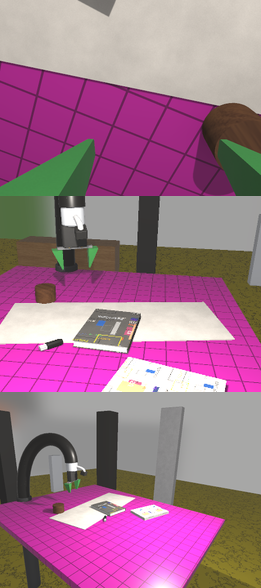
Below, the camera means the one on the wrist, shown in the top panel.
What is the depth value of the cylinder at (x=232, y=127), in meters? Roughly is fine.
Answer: 0.18 meters.
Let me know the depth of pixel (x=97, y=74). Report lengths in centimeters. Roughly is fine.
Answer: 21 centimeters.
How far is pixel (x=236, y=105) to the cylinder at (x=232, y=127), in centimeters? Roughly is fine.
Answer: 4 centimeters.
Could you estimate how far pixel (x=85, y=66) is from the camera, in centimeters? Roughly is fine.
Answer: 21 centimeters.
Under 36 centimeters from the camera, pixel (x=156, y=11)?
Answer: Yes.
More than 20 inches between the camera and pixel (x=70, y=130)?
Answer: No.
